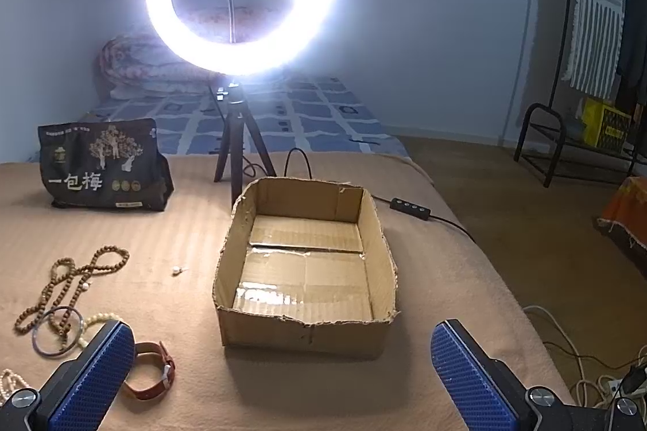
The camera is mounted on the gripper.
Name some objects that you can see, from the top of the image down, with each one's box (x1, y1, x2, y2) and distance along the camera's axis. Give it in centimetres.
- black snack bag: [38, 118, 173, 211], 51.5 cm
- cardboard box: [213, 177, 397, 358], 44.0 cm
- black inline cable controller: [389, 197, 431, 220], 56.7 cm
- brown bead necklace: [13, 245, 130, 347], 41.2 cm
- brown leather watch: [124, 341, 175, 401], 31.8 cm

